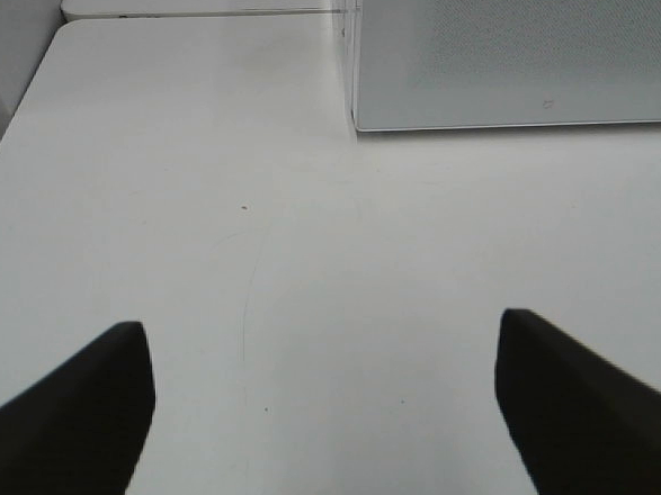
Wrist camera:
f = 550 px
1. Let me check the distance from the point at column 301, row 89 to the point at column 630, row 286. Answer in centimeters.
roughly 36.7 centimeters
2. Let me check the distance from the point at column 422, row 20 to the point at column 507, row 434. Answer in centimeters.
roughly 31.0 centimeters
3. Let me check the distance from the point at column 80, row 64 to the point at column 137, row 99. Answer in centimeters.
roughly 10.4 centimeters
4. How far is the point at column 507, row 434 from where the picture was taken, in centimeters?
roughly 36.1 centimeters
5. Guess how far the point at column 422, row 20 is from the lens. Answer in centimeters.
roughly 43.7 centimeters
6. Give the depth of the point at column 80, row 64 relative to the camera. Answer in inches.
roughly 24.8 inches
